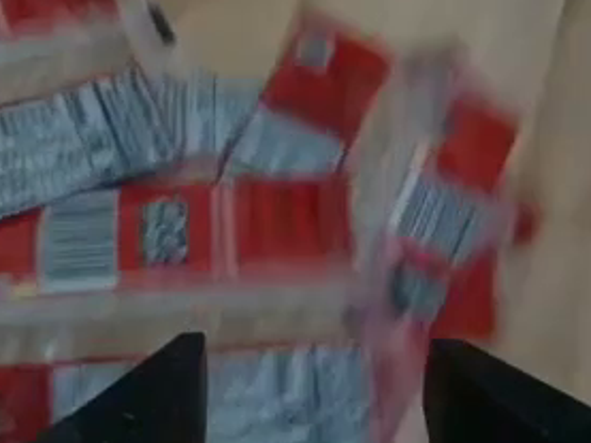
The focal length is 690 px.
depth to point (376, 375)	25.5 centimetres
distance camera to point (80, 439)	6.7 centimetres
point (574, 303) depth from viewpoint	33.9 centimetres
